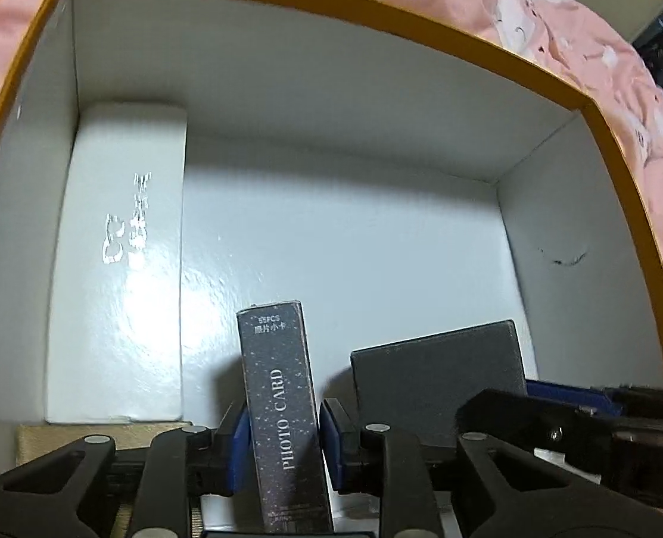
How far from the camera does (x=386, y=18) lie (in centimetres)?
18.4

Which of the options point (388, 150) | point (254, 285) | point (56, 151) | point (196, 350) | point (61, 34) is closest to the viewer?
point (61, 34)

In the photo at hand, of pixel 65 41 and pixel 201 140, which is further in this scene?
pixel 201 140

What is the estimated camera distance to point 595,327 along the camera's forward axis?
0.239 meters

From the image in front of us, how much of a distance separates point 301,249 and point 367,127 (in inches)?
3.38

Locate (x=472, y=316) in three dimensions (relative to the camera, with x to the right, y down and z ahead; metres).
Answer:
(0.091, 0.029, 0.275)

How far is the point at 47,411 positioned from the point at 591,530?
17.7 cm

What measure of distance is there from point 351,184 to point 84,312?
174 mm

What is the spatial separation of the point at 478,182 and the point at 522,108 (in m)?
0.085

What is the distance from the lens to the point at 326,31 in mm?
187

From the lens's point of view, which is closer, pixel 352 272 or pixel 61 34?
pixel 61 34

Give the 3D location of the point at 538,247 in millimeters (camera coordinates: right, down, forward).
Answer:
(145, -17, 288)

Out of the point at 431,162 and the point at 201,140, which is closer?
the point at 201,140

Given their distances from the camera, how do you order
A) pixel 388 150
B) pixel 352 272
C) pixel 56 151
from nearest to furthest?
1. pixel 56 151
2. pixel 352 272
3. pixel 388 150

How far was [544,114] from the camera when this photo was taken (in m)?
0.253

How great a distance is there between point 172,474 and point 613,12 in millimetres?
2514

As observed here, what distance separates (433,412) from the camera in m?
0.171

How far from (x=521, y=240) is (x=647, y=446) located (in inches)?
8.81

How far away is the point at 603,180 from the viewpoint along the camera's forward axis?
0.783 ft

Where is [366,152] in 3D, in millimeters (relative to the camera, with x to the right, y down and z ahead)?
(23, -75, 282)

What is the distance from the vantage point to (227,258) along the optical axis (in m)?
0.223

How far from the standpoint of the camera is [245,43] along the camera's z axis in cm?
18.6

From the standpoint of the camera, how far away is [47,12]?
0.111 metres
